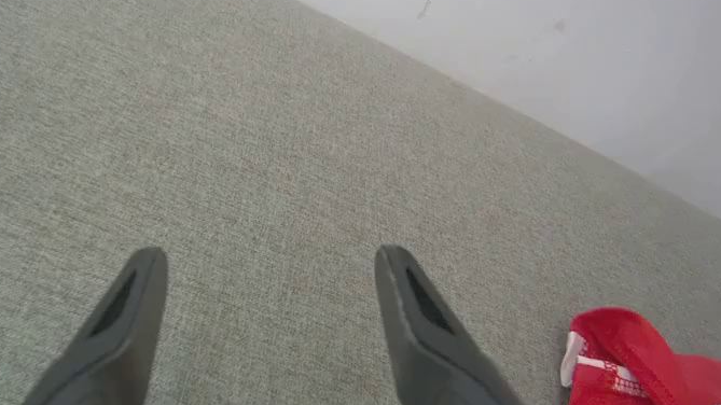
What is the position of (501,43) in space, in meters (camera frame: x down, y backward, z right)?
(-0.162, -0.558, 0.141)

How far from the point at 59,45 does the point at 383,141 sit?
16.4 centimetres

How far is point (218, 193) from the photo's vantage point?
0.682 feet

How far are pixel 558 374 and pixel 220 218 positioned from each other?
155mm

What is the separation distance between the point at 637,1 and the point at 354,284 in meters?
0.459

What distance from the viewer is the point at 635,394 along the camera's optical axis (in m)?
0.230

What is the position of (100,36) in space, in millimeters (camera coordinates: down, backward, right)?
(-79, -236, -123)

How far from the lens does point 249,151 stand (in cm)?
23.2

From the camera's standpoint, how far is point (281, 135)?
24.9 centimetres

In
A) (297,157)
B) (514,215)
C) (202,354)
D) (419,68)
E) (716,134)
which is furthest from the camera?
(716,134)

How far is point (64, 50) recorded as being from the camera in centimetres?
21.8

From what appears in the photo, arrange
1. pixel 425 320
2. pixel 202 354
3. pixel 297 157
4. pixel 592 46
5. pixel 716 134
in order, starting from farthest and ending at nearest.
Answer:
pixel 716 134
pixel 592 46
pixel 297 157
pixel 202 354
pixel 425 320

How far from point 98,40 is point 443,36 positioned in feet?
1.294

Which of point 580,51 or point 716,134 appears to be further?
point 716,134

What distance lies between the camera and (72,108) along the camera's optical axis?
199 millimetres

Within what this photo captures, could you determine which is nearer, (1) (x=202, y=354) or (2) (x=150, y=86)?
(1) (x=202, y=354)

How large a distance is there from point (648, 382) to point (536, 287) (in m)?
0.058

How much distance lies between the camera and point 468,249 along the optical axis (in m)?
0.258

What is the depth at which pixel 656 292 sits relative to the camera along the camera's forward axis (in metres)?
0.305

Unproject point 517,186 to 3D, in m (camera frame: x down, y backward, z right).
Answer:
(-0.009, -0.314, 0.087)

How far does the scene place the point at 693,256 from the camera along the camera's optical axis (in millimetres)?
353

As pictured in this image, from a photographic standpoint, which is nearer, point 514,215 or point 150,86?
point 150,86
